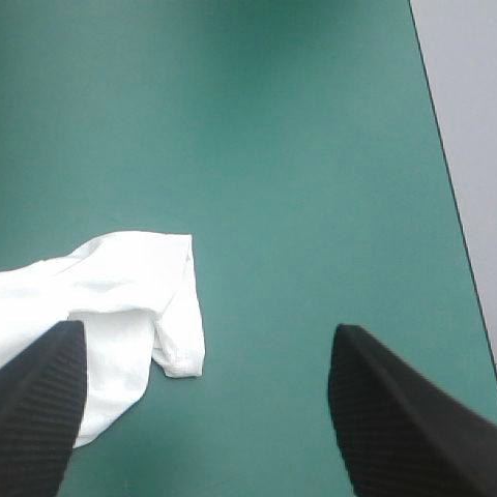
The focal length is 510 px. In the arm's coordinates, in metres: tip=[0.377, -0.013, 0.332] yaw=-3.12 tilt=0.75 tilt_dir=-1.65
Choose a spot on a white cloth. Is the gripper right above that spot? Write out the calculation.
White cloth: pixel (127, 282)
Spot straight below the gripper: (167, 406)
Error right in the picture ≈ -0.032 m
Error up in the picture ≈ 0.080 m
Picture right, in the arm's axes = (cos(yaw), sin(yaw)) = (cos(-3.12), sin(-3.12)) = (-1.000, -0.022)
Picture up, in the arm's axes = (-sin(yaw), cos(yaw)) = (0.022, -1.000)
Move = error right · picture right + error up · picture up = -0.032 · (-1.000, -0.022) + 0.080 · (0.022, -1.000) = (0.034, -0.079) m
Target = tip + move = (0.377, -0.013) + (0.034, -0.079) = (0.411, -0.092) m
Distance to move = √(0.034² + (-0.079)²) = 0.086 m
Lined up (within 0.02 m)? 0.086 ≥ 0.02, so no
